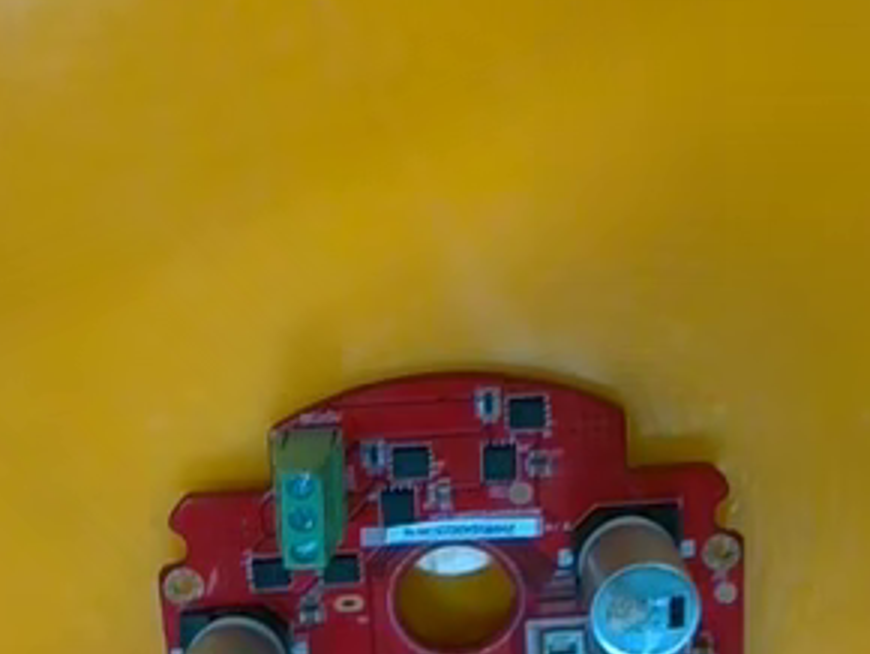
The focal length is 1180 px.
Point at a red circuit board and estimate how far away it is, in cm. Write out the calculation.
Position in the image: (349, 634)
Endpoints: (167, 642), (742, 619)
Apparent size = sqrt((742 - 167)^2 + (642 - 619)^2) = 575 px
True size ≈ 9.2 cm
Depth = focal length * true size / apparent size = 1180 * 9.2 / 575 = 18.9 cm
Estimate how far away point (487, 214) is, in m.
0.171
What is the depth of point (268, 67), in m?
0.162
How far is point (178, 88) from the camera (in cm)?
16.2
